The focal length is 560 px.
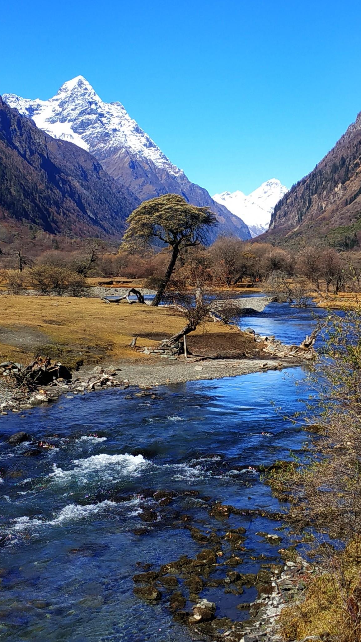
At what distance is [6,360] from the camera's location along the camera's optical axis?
3022 centimetres

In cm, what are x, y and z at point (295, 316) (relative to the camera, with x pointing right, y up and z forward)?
(1363, 43, 6540)

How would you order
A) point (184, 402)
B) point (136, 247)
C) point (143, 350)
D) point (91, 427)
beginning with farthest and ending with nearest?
point (136, 247)
point (143, 350)
point (184, 402)
point (91, 427)

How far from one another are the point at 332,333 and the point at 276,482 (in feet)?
23.5

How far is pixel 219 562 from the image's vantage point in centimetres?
1179

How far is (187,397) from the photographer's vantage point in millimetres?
27091

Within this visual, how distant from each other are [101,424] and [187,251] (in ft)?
143

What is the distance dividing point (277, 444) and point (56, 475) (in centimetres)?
749

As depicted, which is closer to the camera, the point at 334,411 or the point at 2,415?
the point at 334,411

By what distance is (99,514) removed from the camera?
14.4 meters

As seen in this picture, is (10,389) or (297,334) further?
(297,334)

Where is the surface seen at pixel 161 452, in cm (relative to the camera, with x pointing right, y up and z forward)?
(-59, -443, 1897)

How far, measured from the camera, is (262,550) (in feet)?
39.9

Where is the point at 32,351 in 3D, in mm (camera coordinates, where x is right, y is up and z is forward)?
(-8308, -1798, 32707)

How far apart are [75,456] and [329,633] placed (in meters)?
11.5

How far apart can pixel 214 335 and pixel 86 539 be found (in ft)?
103

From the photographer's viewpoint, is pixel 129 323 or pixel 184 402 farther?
pixel 129 323

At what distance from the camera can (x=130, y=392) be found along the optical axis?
27968mm

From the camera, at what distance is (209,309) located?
49678 mm

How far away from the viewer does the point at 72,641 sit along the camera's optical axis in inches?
369

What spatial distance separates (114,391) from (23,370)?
4.71m

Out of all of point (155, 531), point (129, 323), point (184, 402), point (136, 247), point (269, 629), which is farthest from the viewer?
point (136, 247)

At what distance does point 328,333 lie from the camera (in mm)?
9866
